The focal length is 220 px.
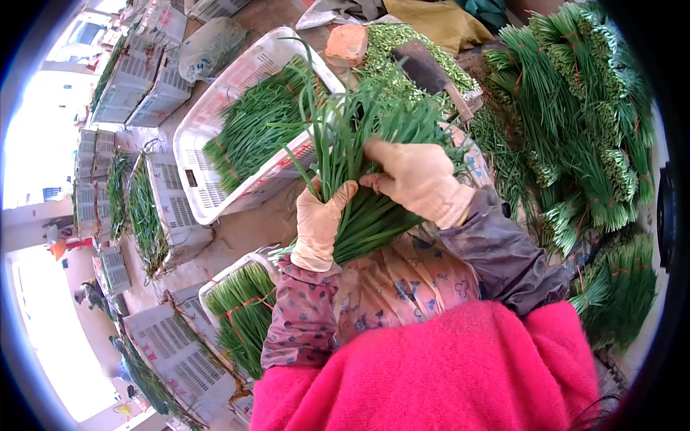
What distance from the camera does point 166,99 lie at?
1029 millimetres

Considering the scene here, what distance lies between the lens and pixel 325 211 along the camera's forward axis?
289 mm

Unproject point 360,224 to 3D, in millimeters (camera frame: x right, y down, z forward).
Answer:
(34, 11, 342)

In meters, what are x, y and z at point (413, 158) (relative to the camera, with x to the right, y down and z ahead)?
(0.085, -0.068, 0.233)

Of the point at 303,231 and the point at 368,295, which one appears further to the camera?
the point at 368,295

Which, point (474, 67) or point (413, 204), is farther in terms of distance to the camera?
point (474, 67)

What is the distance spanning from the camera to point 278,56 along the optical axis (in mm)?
664

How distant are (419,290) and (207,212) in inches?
29.00

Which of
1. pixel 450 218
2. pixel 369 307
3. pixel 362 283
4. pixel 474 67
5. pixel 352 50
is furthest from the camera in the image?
pixel 474 67

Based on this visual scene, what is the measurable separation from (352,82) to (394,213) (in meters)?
0.482

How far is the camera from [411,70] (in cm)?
50.5

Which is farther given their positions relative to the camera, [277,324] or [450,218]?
[277,324]

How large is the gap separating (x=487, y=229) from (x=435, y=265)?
0.399 ft

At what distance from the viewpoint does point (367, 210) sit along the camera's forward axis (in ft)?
1.092

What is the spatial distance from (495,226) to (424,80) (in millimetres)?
488

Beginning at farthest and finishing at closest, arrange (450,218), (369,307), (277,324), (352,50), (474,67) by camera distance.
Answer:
(474,67)
(352,50)
(369,307)
(277,324)
(450,218)

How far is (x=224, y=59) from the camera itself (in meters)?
0.951

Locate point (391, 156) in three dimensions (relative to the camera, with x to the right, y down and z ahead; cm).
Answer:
(6.1, -7.1, 24.2)

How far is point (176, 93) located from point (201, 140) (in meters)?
0.664

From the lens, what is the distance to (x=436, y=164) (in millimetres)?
236

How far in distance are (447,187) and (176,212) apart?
1218 millimetres

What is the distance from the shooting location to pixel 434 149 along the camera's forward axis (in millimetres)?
244

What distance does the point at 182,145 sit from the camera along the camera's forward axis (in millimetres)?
762
